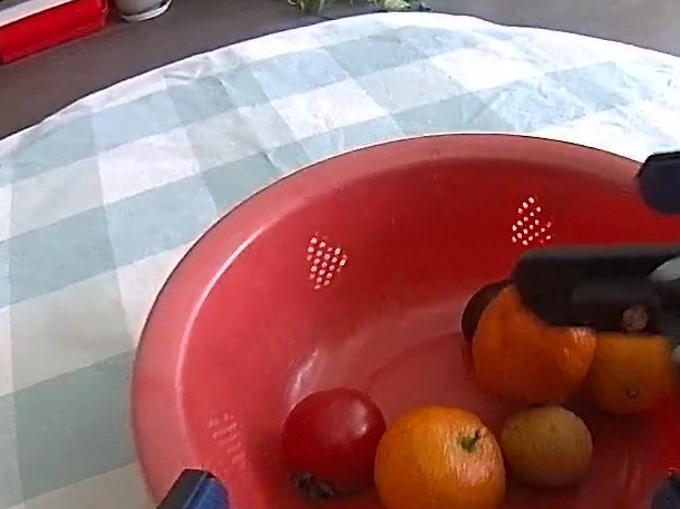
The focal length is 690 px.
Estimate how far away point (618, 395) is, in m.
0.210
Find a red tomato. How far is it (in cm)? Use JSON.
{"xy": [332, 436], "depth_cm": 19.2}
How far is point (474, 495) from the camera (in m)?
0.179
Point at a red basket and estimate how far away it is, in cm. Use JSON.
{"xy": [345, 275], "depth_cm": 24.4}
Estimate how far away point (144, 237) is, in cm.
30.0
